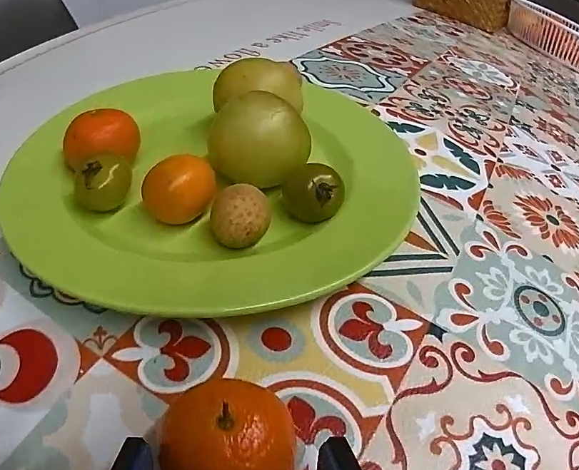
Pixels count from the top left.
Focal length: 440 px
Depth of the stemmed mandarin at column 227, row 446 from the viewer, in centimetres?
10.1 cm

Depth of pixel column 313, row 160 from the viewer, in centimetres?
25.1 cm

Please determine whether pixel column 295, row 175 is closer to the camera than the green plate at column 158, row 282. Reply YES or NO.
NO

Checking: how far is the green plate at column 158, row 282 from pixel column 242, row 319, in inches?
1.4 in

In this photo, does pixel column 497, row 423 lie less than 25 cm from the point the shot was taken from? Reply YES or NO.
YES

